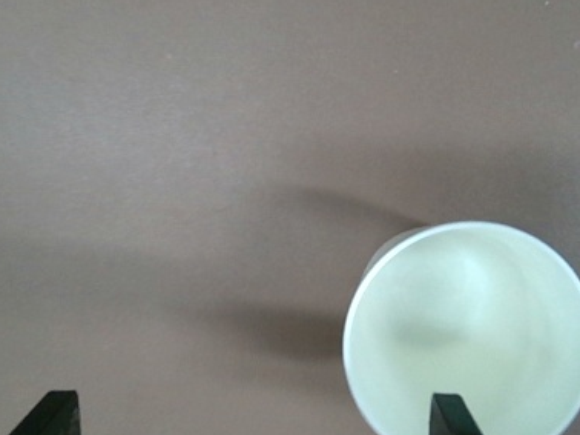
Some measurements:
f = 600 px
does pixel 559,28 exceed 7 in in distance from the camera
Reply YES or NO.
YES

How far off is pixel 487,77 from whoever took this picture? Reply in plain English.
Pixel 487,77 appears at a camera distance of 10.0 in.

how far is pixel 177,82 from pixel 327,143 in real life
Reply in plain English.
Pixel 177,82 lies at a distance from pixel 327,143 of about 2.8 in.

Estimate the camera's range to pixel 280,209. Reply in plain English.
The distance between the lens and pixel 280,209 is 10.4 in.

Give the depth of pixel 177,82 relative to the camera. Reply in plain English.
Pixel 177,82 has a depth from the camera of 10.3 in.

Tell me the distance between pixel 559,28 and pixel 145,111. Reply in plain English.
The estimated distance from pixel 145,111 to pixel 559,28 is 7.2 in.

